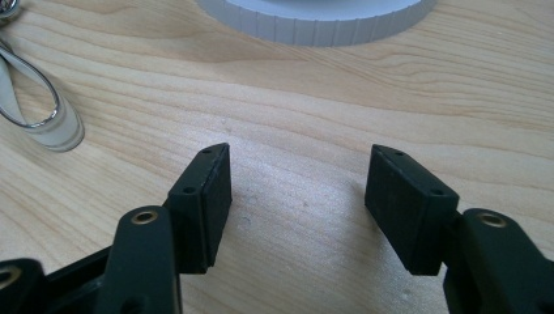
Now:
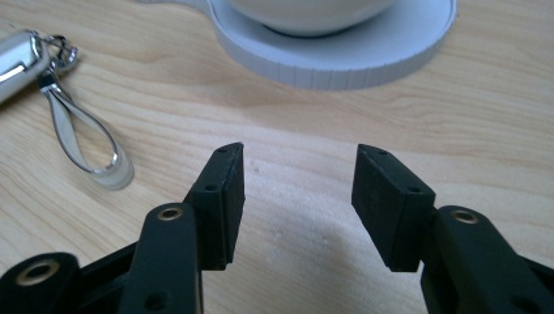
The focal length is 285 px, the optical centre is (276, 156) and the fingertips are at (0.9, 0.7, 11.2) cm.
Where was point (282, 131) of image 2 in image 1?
[260, 88]
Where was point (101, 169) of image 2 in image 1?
[38, 123]
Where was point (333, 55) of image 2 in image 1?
[318, 5]
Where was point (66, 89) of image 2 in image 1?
[6, 39]
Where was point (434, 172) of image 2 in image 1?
[428, 132]
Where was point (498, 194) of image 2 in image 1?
[497, 156]
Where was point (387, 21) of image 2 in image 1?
out of view
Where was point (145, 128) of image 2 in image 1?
[100, 84]
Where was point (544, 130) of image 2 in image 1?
[544, 90]
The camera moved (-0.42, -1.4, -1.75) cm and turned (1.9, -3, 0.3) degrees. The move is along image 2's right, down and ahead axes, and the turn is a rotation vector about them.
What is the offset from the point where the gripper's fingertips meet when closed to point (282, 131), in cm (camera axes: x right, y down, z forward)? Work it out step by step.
Same point in image 1: (260, 88)
Lens distortion: small
Corrected for the turn = (260, 88) rotated by (-1.9, 3, -0.3) degrees = (275, 98)
Shift in y = 98 - 131 = -33 px
Pixels from centre = 98 - 156 = -58 px
Depth = (focal length × move down - pixels from centre × move ahead) / shift = (285 × (-1.4) - (-58) × (-1.75)) / (-33) = (-399 - 101.5) / (-33) = -500.5 / (-33) = 15.2 cm
Right of the camera = (x - centre x) × depth / focal length = (282 - 276) × 15.2 / 285 = 0.3 cm
Down from the camera = (y - centre y) × depth / focal length = (131 - 156) × 15.2 / 285 = -1.3 cm
From the fingertips = (right, down, depth) - fingertips = (0.3, -1.3, 15.2) - (0.9, 0.7, 11.2) = (-0.6, -2.0, 4.0) cm
Between the fingers? no
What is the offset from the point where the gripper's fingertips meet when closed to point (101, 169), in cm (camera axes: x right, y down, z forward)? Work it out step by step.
Same point in image 1: (38, 123)
Lens distortion: small
Corrected for the turn = (38, 123) rotated by (-1.9, 3, -0.3) degrees = (63, 135)
Shift in x = 63 - 101 = -38 px
Pixels from centre = 63 - 276 = -213 px
Depth = (focal length × move right - pixels from centre × move ahead) / shift = (285 × (-0.42) - (-213) × (-1.75)) / (-38) = (-119.7 - 372.75) / (-38) = -492.45 / (-38) = 13.0 cm
Right of the camera = (x - centre x) × depth / focal length = (101 - 276) × 13.0 / 285 = -8.0 cm
Down from the camera = (y - centre y) × depth / focal length = (169 - 156) × 13.0 / 285 = 0.6 cm
From the fingertips = (right, down, depth) - fingertips = (-8.0, 0.6, 13.0) - (0.9, 0.7, 11.2) = (-8.9, -0.1, 1.8) cm
Between the fingers? no
